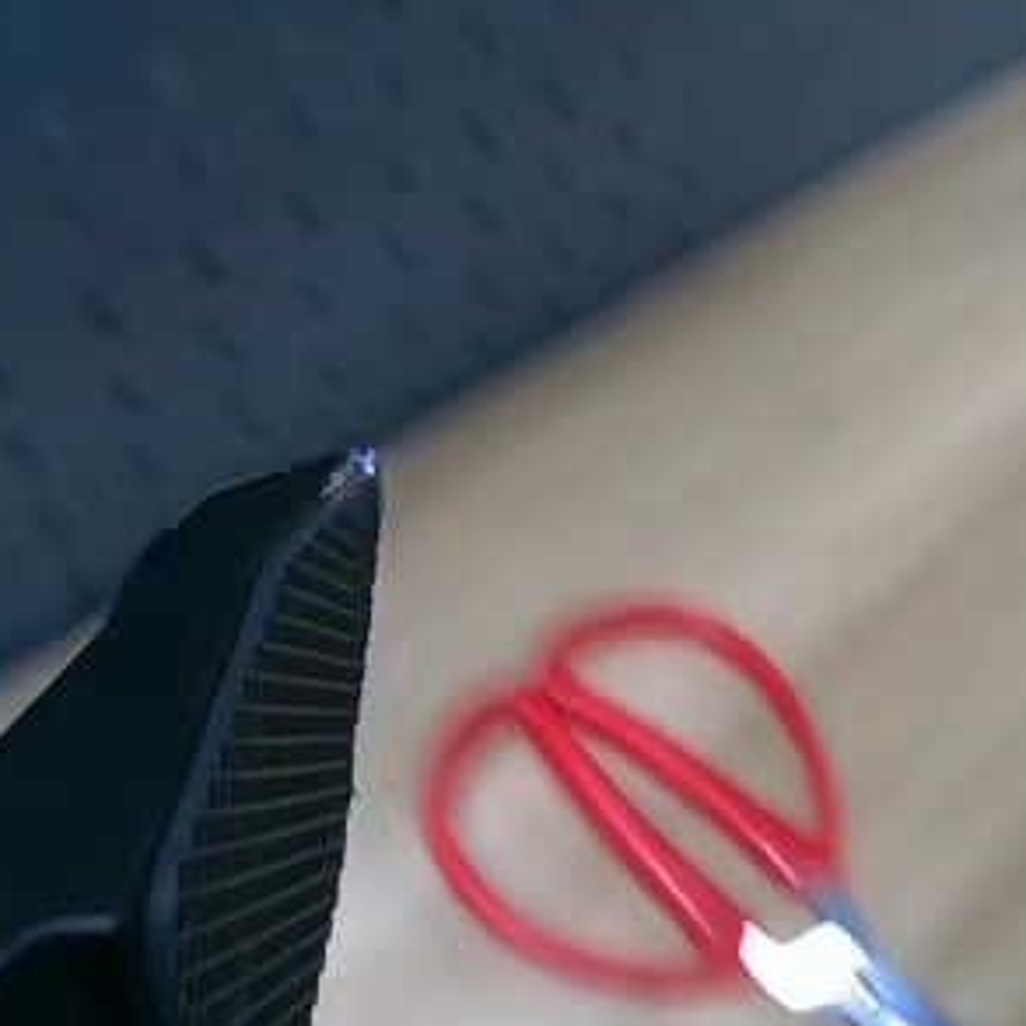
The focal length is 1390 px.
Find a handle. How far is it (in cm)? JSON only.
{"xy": [562, 712], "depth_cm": 31.1}
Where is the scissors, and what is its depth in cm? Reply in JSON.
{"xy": [824, 975], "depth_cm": 27.8}
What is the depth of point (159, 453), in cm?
30.9
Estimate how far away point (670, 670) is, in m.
0.33
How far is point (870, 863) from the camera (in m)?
0.30
